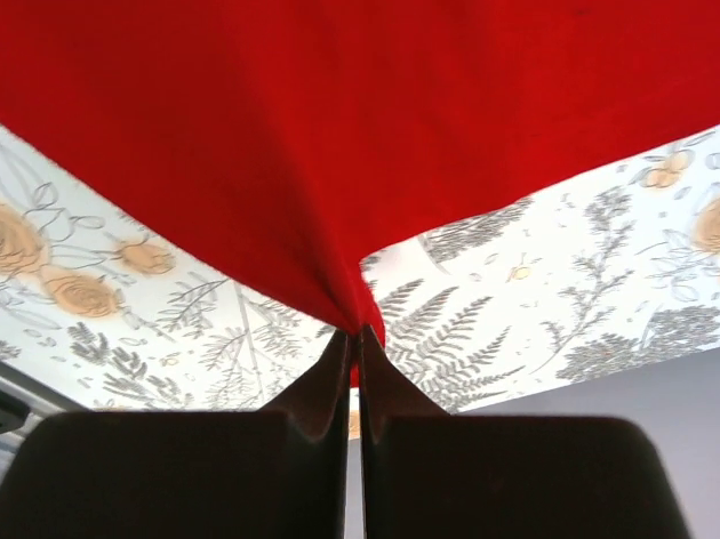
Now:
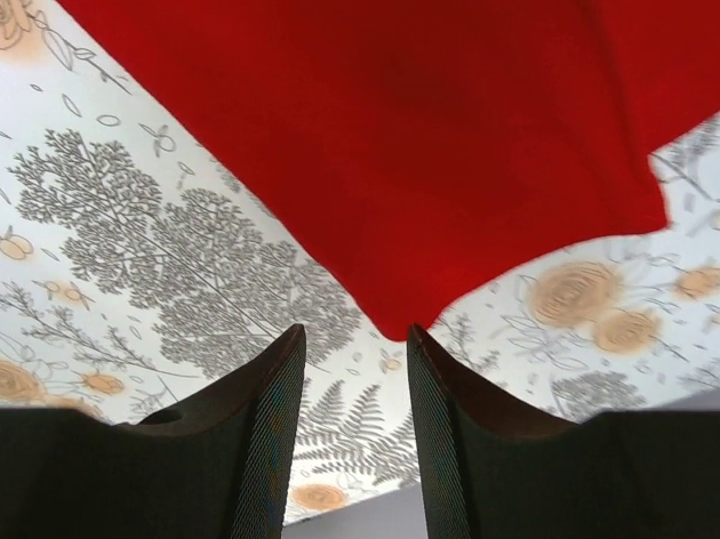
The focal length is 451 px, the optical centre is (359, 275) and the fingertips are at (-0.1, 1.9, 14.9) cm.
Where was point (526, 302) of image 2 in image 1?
[699, 216]
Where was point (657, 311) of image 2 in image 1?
out of view
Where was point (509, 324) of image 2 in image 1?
[664, 241]
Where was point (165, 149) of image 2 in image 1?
out of view
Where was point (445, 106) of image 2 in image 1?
out of view
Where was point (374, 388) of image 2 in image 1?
[484, 300]
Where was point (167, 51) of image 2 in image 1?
out of view
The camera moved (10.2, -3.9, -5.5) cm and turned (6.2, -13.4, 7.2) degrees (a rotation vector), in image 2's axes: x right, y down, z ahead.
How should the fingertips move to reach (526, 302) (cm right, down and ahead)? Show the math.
Match in image 1: (699, 216)
Lens distortion: small
With the camera's turn undone = (699, 216) rotated by (-6.2, 13.4, -7.2) degrees = (885, 198)
Disparity in x = 885 − 526 = 359 px
Pixels from centre = 885 − 359 = 526 px
Depth = (focal length × move right − pixels from centre × move ahead) ÷ disparity = (451 × 10.2 − 526 × (-5.5)) ÷ 359 = (4600.2 − (-2893)) ÷ 359 = 7493.2 ÷ 359 = 20.9 cm
Right of the camera = (x − centre x) × depth ÷ focal length = (526 − 359) × 20.9 ÷ 451 = 7.7 cm
Down from the camera = (y − centre y) × depth ÷ focal length = (302 − 275) × 20.9 ÷ 451 = 1.3 cm
From the fingertips = (right, down, depth) − fingertips = (7.7, 1.3, 20.9) − (-0.1, 1.9, 14.9) = (7.8, -0.6, 6.0) cm
If I closed now, would that point be between the fingertips? no
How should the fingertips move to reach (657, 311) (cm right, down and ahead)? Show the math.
Match in image 1: out of view, so can't triangulate
Estimated depth ≈ 20.9 cm
Right of the camera ≈ 14.0 cm
Down from the camera ≈ 1.7 cm
From the fingertips = (right, down, depth) − fingertips = (14.0, 1.7, 20.9) − (-0.1, 1.9, 14.9) = (14.1, -0.2, 6.0) cm
If I closed now, would that point be between the fingertips? no
